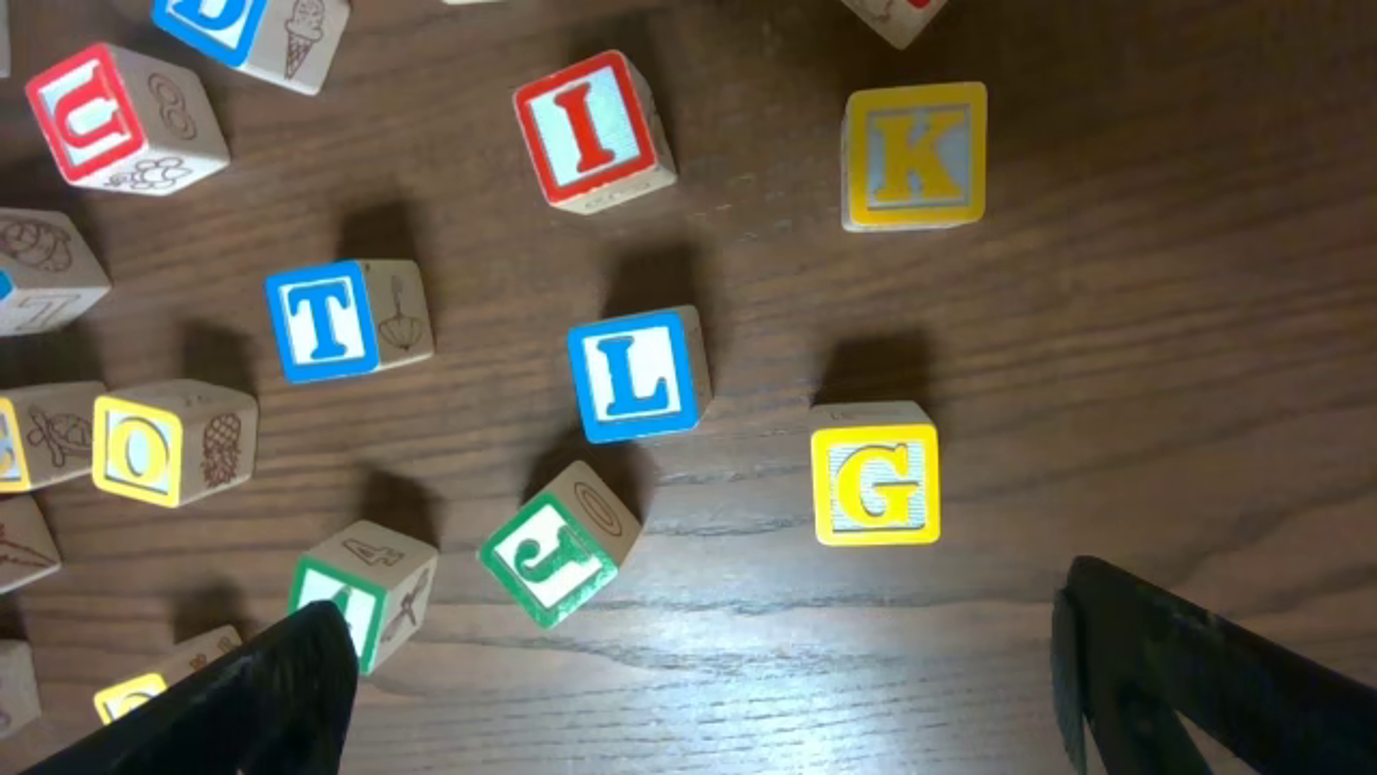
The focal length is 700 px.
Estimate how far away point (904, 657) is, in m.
0.208
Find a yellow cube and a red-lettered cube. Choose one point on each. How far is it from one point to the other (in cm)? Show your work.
Yellow cube: pixel (915, 125), depth ≈ 15.6 cm
Red-lettered cube: pixel (121, 106), depth ≈ 18.9 cm
Difference across the image ≈ 20.6 cm
Depth difference = 18.9 - 15.6 = 3.3 cm
Total distance = √(difference across the image² + depth difference²) = √(20.6² + 3.3²) = 20.9 cm
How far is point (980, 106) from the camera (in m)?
0.153
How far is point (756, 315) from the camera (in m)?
0.199
